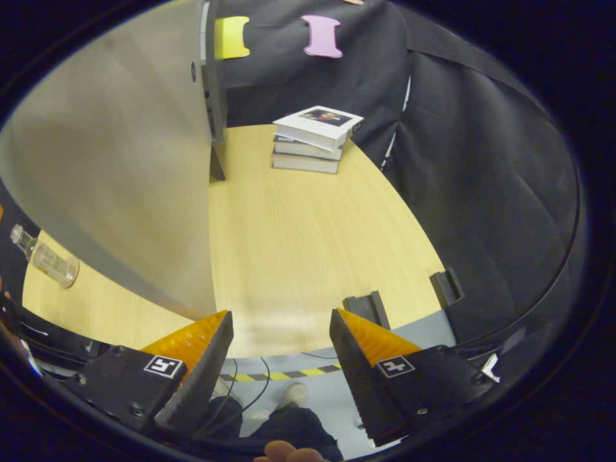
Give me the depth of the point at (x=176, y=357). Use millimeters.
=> About 67 mm.
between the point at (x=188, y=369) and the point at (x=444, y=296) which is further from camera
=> The point at (x=444, y=296).
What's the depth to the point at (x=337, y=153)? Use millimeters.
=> About 441 mm.
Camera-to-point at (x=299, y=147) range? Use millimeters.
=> About 436 mm.
